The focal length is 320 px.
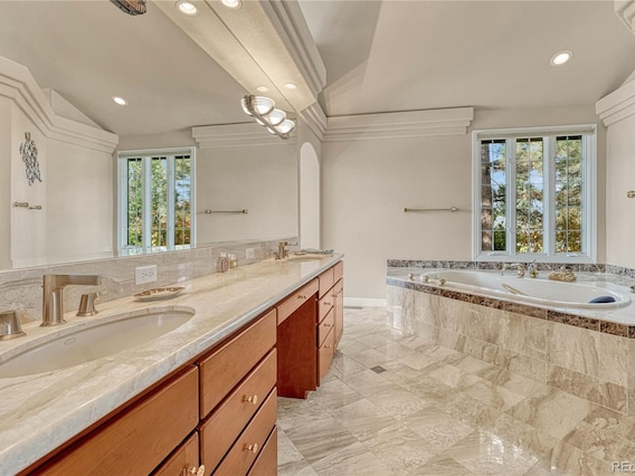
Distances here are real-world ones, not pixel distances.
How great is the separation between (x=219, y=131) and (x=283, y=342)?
4.69ft

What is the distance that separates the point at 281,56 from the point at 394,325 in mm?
2798

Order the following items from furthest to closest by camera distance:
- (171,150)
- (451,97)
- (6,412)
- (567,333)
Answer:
1. (451,97)
2. (567,333)
3. (171,150)
4. (6,412)

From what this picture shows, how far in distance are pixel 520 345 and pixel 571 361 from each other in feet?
1.09

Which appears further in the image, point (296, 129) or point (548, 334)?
point (296, 129)

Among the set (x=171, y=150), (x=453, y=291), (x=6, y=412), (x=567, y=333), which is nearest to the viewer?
(x=6, y=412)

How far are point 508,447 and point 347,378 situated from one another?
108cm

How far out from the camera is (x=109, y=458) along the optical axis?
0.53 metres

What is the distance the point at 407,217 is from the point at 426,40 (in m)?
1.99

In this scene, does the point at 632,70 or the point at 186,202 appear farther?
the point at 632,70

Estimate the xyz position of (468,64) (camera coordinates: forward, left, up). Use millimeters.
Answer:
(3278, -1562, 1790)

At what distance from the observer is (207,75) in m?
1.96

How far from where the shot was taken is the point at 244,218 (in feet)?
7.68

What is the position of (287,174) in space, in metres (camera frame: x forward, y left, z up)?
(2.94, 0.27, 0.57)

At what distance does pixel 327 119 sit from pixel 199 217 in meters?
2.91

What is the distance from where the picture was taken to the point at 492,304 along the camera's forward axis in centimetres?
257

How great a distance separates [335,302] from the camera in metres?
2.69

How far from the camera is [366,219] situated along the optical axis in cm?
434

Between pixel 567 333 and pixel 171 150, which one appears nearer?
pixel 171 150

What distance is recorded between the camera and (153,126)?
59.4 inches

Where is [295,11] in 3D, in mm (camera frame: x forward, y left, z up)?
(2140, 142, 1497)

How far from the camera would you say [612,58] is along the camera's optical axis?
306 centimetres

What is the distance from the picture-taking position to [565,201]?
379 centimetres
